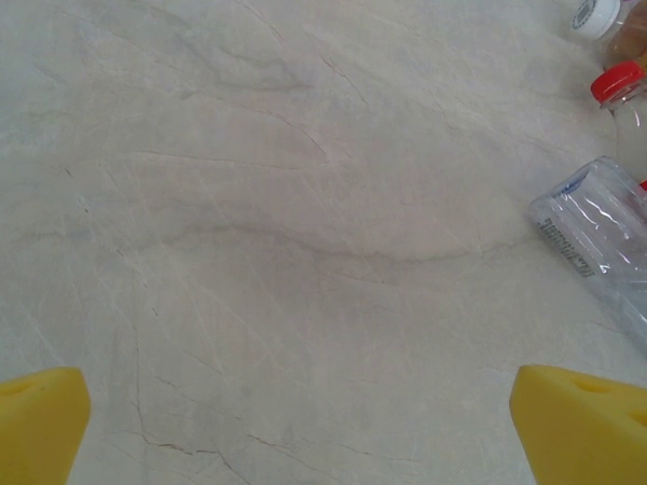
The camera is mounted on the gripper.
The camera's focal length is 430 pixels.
Along the approach direction, how far must the gripper still advance to reach the white cap at 597,13? I need it in cm. Just the number. 28.3
How far is the red cap at 623,74 from the end effector fingertips? I need it in cm. Just the number. 33.2
in gripper-cam coordinates, is the white cap at 597,13 an up move or a down move? up
